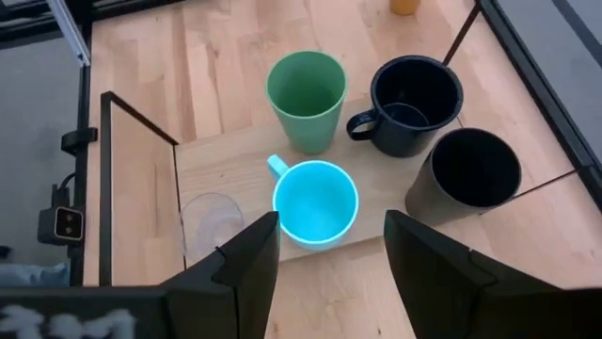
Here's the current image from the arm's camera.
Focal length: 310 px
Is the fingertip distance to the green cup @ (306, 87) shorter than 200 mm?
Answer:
nope
